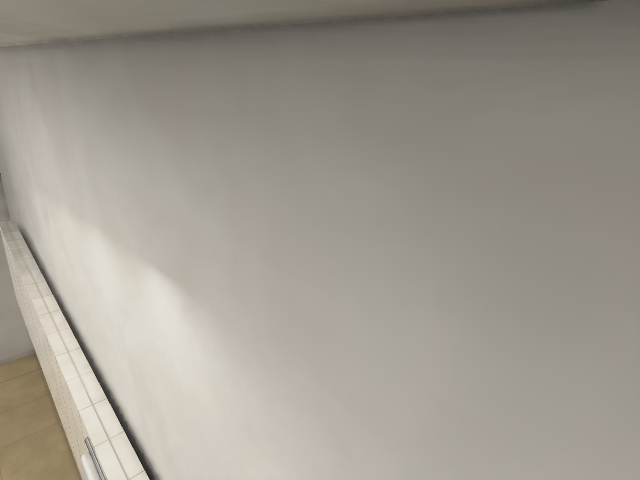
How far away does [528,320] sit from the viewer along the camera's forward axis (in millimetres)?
211

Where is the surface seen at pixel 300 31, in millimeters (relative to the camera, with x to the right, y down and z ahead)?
(-17, -180, 295)

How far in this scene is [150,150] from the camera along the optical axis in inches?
22.26

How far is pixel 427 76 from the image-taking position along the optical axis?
22.7 cm

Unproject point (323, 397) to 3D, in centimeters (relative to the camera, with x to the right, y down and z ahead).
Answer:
(0.4, 16.9, 36.7)

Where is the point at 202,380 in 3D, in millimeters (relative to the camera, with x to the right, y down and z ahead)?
(-204, 244, 592)

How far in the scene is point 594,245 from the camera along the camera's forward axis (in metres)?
0.182

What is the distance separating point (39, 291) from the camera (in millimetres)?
1649

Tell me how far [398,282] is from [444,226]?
0.061m

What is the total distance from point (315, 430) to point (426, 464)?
141 millimetres

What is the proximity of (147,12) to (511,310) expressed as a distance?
409 mm

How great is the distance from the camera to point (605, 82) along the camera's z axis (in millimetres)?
167

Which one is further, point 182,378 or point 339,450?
point 182,378

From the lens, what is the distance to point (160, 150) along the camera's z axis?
1.766 feet

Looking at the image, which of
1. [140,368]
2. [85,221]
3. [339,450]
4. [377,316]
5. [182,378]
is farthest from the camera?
[85,221]

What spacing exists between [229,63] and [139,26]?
0.502ft

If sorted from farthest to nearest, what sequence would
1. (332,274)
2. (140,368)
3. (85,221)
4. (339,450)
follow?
(85,221), (140,368), (339,450), (332,274)

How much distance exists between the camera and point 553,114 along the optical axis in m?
0.184

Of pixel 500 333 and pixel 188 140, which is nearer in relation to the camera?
pixel 500 333

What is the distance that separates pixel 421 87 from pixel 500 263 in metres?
0.127

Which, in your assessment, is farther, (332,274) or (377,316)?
(332,274)

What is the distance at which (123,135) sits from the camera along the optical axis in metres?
0.640

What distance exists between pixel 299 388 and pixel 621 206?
340 mm
